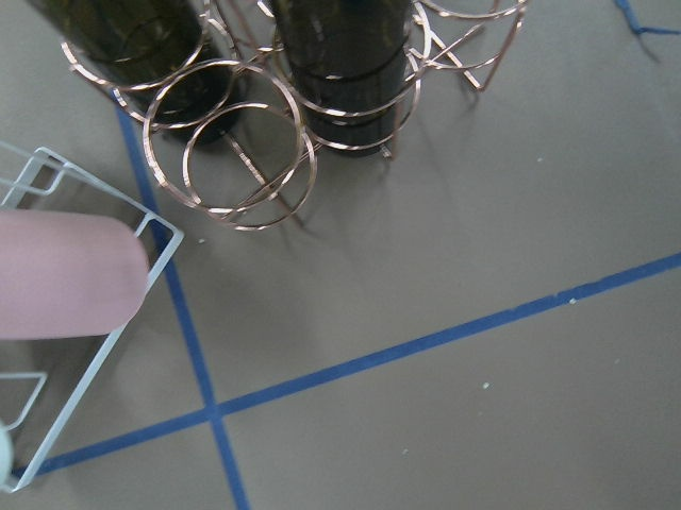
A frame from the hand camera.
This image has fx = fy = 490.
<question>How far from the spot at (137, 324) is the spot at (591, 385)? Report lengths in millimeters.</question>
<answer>332 mm</answer>
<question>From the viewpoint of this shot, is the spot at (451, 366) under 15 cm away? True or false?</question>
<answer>false</answer>
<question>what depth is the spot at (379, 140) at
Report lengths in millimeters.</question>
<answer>330 mm</answer>
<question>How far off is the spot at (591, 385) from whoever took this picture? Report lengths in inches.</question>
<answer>13.8 in</answer>
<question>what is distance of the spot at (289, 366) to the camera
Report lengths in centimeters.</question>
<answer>36.2 cm</answer>
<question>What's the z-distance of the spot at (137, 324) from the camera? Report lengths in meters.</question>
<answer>0.371 m</answer>
